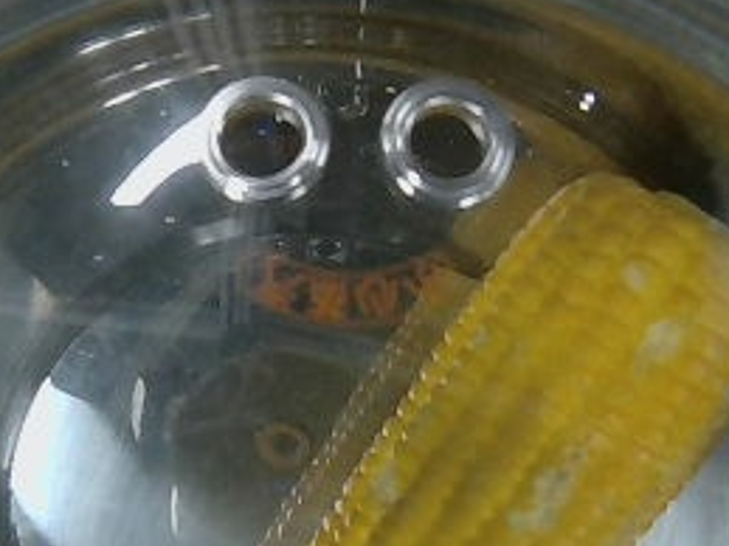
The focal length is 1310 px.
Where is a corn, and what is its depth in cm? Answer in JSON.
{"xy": [482, 488], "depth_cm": 21.4}
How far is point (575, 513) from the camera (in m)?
0.21
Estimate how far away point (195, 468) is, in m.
0.26
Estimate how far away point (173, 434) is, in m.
0.26
